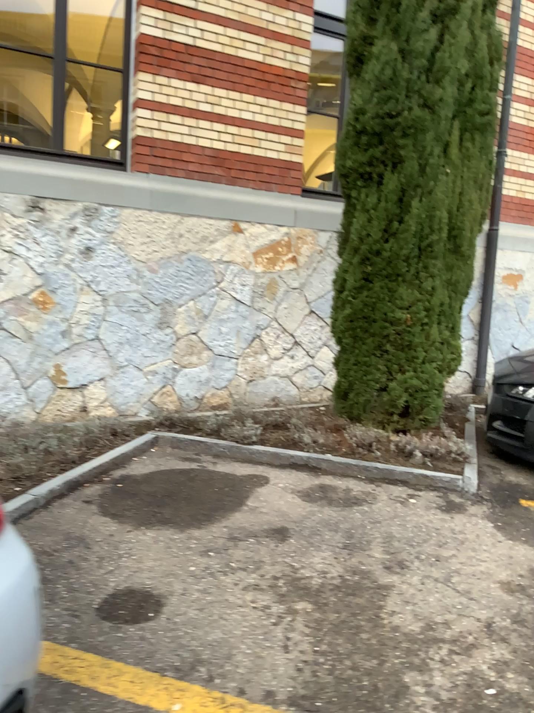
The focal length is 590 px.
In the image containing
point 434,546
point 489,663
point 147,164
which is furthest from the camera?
point 147,164

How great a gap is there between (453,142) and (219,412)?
8.57 feet

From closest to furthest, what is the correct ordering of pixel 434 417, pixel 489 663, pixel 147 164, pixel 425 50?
pixel 489 663 → pixel 425 50 → pixel 434 417 → pixel 147 164

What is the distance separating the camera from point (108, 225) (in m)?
4.61

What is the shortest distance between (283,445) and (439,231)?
189cm

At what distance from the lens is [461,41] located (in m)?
3.88

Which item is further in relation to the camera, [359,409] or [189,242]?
[189,242]

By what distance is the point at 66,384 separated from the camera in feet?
15.1

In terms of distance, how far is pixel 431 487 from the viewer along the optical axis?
3.77 metres

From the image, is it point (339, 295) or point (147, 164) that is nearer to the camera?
point (339, 295)

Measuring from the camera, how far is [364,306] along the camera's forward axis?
4105mm

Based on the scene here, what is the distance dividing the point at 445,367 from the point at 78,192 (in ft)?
9.98

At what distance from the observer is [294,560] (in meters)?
2.79

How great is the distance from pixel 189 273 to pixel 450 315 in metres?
2.15

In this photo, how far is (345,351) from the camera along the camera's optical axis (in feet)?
14.0

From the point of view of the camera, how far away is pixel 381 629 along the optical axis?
228cm

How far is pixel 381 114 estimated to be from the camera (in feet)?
12.9

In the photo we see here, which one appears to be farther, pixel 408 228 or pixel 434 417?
pixel 434 417

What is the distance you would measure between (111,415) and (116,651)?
2.60 meters

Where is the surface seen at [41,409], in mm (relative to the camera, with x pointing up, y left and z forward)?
(-454, 1679, 4402)

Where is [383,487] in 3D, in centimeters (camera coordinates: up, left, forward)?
(-89, -76, 377)

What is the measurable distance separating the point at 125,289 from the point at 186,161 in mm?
1190

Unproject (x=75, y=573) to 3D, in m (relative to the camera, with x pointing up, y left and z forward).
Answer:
(-0.97, 0.83, 2.54)
